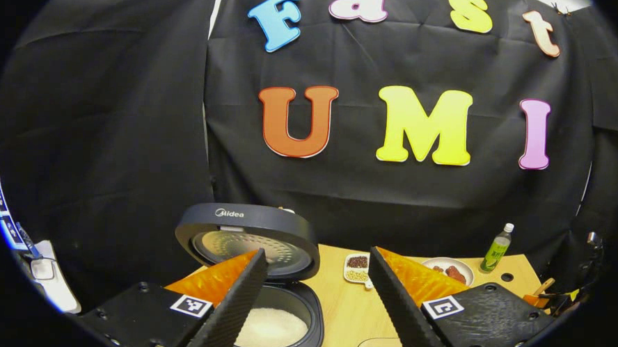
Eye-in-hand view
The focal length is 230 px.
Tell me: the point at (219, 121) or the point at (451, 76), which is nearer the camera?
the point at (451, 76)
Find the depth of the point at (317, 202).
87.0 centimetres
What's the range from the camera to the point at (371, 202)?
80.9 centimetres
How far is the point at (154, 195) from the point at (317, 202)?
68.5 centimetres
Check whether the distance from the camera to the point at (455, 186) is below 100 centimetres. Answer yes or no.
yes
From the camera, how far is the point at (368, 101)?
74.1 centimetres
